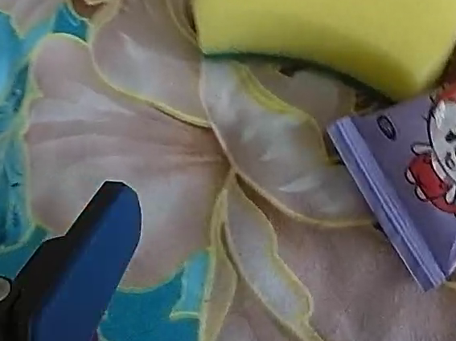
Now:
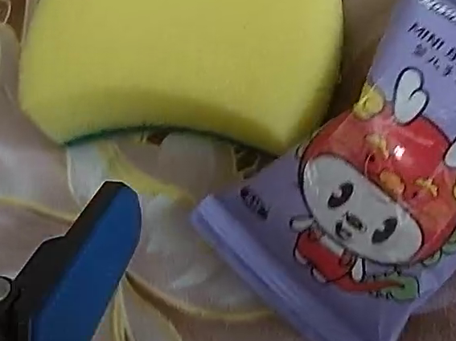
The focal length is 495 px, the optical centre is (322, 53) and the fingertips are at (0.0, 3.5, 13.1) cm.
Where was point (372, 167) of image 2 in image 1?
out of view
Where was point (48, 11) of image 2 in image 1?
out of view
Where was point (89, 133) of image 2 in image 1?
[235, 52]
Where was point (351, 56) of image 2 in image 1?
out of view
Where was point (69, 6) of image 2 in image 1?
out of view
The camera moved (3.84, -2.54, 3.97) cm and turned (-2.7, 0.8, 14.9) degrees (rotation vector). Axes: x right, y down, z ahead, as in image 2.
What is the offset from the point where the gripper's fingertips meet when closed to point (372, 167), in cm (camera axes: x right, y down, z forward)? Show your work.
Match in image 1: out of view, so can't triangulate
Depth by eye ~ 10.9 cm
Right of the camera = (x - centre x) * depth / focal length = (372 - 322) * 10.9 / 495 = 1.1 cm
Down from the camera = (y - centre y) * depth / focal length = (167 - 53) * 10.9 / 495 = 2.5 cm
From the fingertips = (right, down, depth) - fingertips = (1.1, 2.5, 10.9) - (0.0, 3.5, 13.1) = (1.1, -1.0, -2.2) cm
Between the fingers? maybe
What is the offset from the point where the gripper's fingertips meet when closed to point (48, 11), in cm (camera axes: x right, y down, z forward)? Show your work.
Match in image 1: out of view, so can't triangulate
Depth by eye ~ 14.0 cm
Right of the camera ~ -8.7 cm
Down from the camera ~ -1.3 cm
From the fingertips = (right, down, depth) - fingertips = (-8.7, -1.3, 14.0) - (0.0, 3.5, 13.1) = (-8.7, -4.8, 0.9) cm
Between the fingers? no
